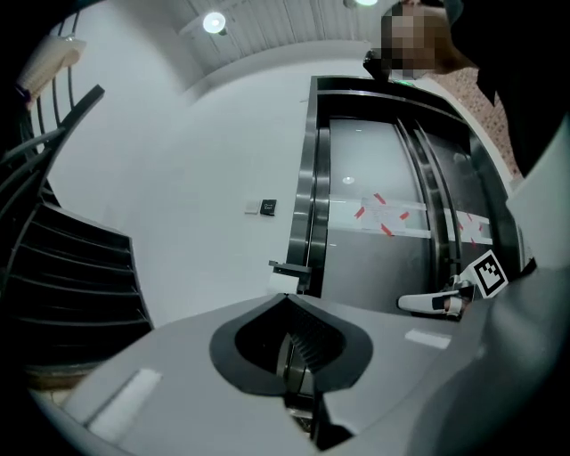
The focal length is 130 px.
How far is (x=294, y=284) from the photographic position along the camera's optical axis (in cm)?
44.3

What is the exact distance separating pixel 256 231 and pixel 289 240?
0.692ft

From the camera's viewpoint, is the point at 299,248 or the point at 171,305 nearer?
the point at 299,248

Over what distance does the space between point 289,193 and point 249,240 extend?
1.100 ft

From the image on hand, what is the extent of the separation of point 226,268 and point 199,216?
1.423 feet

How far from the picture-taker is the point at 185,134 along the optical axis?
143.1 cm

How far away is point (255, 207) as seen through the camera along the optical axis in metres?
0.755

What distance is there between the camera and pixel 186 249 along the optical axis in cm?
80.3

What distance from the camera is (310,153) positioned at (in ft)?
2.417

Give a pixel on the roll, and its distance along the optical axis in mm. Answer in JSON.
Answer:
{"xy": [286, 281], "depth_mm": 453}

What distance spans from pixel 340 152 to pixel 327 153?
11.0cm

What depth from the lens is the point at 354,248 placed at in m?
0.740

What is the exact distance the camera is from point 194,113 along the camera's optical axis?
67.09 inches

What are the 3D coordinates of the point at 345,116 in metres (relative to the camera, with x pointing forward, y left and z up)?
(1.079, -0.612, 1.125)

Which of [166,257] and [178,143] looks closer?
[166,257]

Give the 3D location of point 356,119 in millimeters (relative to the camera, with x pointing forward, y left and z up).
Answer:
(1039, -714, 1063)

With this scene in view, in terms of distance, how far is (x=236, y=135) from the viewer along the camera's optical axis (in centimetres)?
103.9

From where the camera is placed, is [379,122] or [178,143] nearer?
[379,122]
